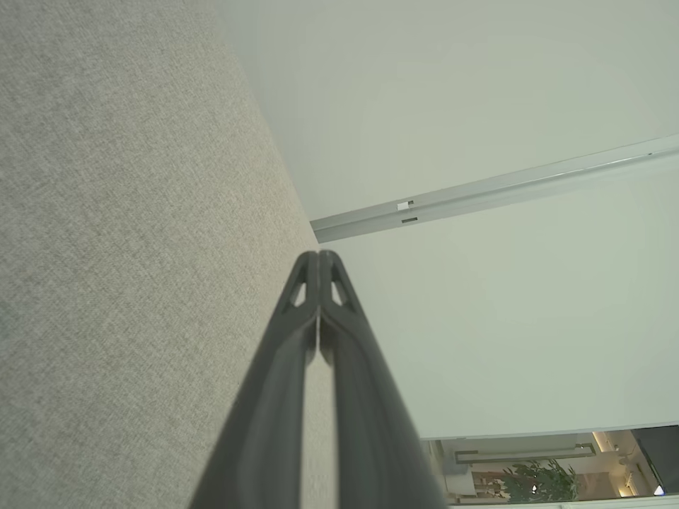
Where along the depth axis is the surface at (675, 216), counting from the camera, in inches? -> Estimated at 29.2 inches.
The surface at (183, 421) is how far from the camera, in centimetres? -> 18.6 centimetres or so.
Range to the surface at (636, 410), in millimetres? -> Looks like 1163 millimetres.
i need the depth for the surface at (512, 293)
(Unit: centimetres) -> The camera is 92.3 centimetres from the surface at (512, 293).
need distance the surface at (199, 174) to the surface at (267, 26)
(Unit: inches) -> Close to 19.4 inches.
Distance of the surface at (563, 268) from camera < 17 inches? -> No.
